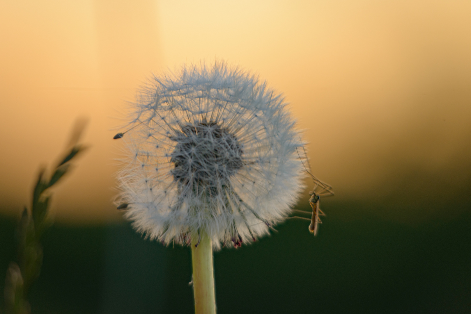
Prompt: please estimate depth for the white pappus at x=209, y=158
a: 6.4 inches
b: 3.1 inches
Response: b

Prompt: how wide the white pappus at x=209, y=158 is?
a: 1.7 inches
b: 2.6 inches
c: 1.0 inches
Response: a

Prompt: Jaw opening for the dark center of seed head at x=205, y=154? I need it in inches.
Response: 0.6 inches.

Prompt: How far away from the viewer does the dark center of seed head at x=205, y=154 sit?
a: 6.9 inches
b: 3.1 inches
Response: b

